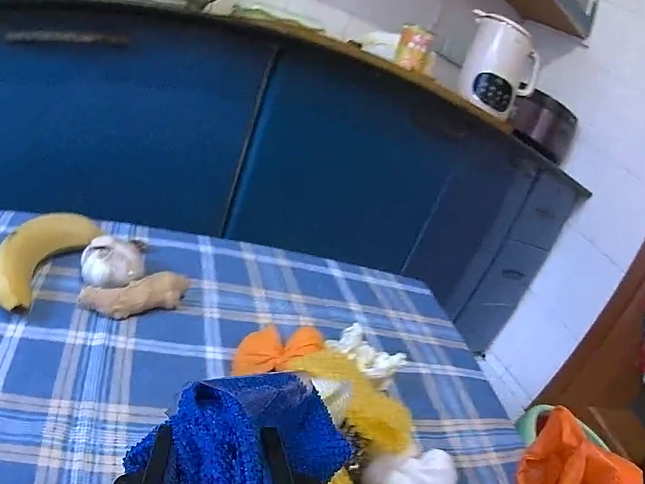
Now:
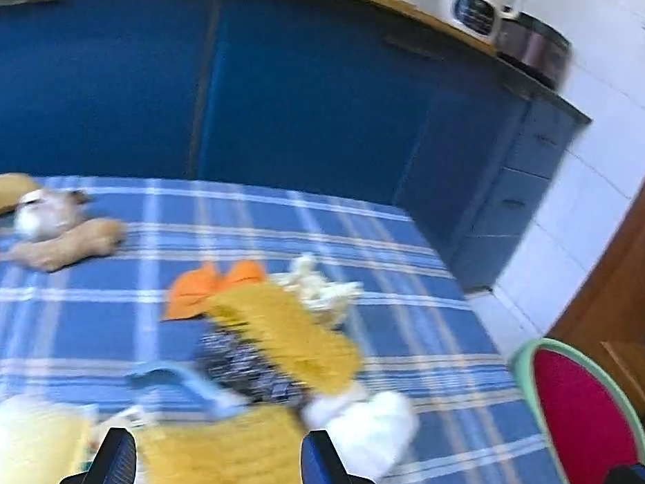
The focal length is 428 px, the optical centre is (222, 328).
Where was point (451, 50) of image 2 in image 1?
[470, 127]
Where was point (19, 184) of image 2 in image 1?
[83, 226]
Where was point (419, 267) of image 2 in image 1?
[441, 339]
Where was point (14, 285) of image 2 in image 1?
[83, 329]
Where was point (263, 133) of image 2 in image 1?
[293, 197]
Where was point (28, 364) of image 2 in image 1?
[106, 408]
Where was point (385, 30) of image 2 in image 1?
[414, 106]
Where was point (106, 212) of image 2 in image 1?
[167, 266]
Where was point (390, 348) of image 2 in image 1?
[423, 412]
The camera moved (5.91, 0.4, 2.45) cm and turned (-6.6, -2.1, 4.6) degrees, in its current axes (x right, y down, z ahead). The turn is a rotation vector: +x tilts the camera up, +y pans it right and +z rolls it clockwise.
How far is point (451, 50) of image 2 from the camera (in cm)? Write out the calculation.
Same point in image 1: (470, 127)
Lens distortion: too large to triangulate
Depth by eye ≈ 59.6 cm
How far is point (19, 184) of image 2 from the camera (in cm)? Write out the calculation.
Same point in image 1: (83, 226)
Lens distortion: too large to triangulate
Depth by eye ≈ 34.5 cm
